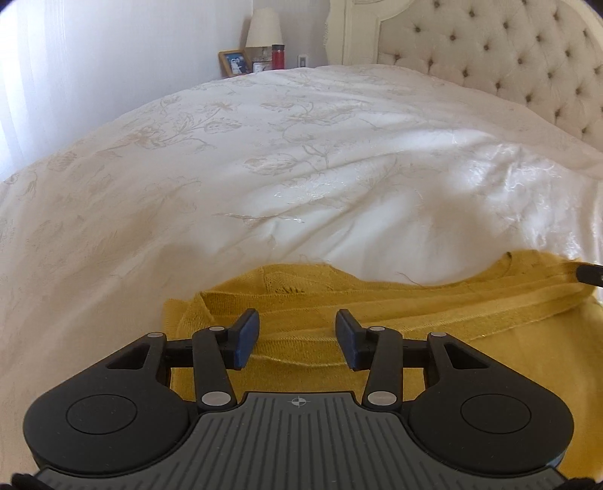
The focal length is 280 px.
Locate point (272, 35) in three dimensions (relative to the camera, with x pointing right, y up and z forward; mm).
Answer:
(-125, 1114, 1123)

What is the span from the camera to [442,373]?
0.067 metres

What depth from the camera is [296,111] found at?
0.454 m

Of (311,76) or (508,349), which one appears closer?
(508,349)

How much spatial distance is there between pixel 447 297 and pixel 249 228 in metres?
0.170

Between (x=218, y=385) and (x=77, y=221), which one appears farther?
(x=77, y=221)

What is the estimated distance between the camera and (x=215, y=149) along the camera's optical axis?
341 millimetres

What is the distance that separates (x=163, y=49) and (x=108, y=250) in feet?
4.175

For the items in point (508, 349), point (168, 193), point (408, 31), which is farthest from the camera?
point (408, 31)

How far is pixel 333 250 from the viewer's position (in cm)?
22.7

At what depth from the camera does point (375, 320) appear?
159mm

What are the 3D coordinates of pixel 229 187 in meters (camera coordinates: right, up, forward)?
(-0.069, 0.065, 0.277)

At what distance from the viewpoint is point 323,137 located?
14.86 inches

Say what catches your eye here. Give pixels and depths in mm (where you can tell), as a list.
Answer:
- white floral bedspread (263, 169): 304 mm
- red bottle (277, 56): 1041 mm
- tufted cream headboard (508, 49)
- mustard-yellow knit garment (377, 305): 172 mm
- lamp (263, 28): 1101 mm

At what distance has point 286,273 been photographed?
0.199 m

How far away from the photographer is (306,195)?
27.5cm

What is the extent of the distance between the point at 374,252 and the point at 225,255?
4.80 inches

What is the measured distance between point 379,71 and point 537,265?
2.836 feet
